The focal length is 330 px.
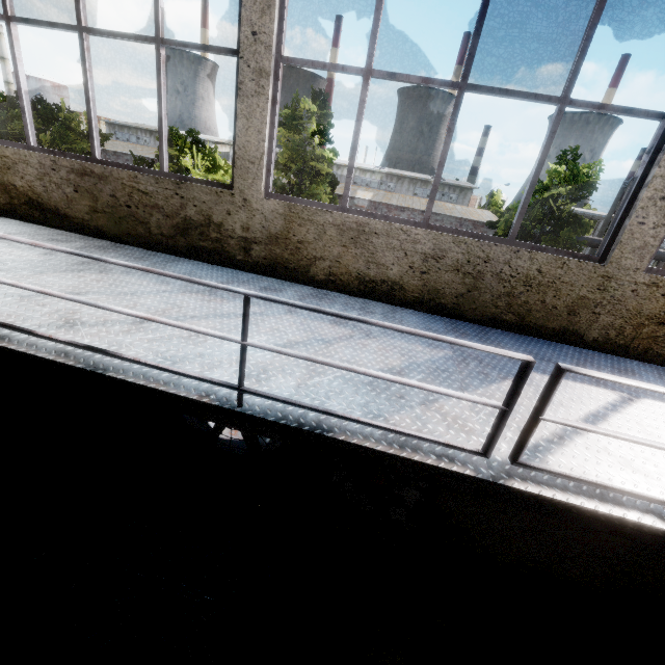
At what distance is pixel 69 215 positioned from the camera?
4387mm

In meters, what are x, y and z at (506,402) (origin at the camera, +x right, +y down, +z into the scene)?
(0.80, 0.32, 1.53)

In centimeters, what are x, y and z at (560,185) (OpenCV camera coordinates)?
(1174, -757, 1711)

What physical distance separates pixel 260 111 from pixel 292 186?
60.9 ft

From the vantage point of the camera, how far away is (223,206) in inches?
155

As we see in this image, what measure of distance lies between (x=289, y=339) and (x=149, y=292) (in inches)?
57.8

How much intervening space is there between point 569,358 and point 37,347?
443cm

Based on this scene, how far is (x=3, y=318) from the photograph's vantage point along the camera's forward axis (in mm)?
2252

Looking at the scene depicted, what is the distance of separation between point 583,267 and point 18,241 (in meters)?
4.57

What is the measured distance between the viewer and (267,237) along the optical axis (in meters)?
3.98

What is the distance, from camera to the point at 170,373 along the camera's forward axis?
2014 mm

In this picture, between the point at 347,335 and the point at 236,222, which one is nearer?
the point at 347,335

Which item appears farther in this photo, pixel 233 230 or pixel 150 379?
pixel 233 230

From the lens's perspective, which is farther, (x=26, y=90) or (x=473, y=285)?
(x=26, y=90)

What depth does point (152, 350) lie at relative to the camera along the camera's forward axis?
2.21m

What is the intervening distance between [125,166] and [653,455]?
224 inches

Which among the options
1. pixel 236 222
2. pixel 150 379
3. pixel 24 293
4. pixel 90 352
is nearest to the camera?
pixel 150 379

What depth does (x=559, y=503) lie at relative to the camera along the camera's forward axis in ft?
5.36

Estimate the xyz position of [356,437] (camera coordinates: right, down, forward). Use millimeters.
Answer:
(131, 564, 1778)

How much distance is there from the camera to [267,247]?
4.03 m

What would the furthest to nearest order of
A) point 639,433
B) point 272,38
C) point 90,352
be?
point 272,38
point 639,433
point 90,352

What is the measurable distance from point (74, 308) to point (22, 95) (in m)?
3.47

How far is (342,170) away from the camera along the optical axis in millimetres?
43562
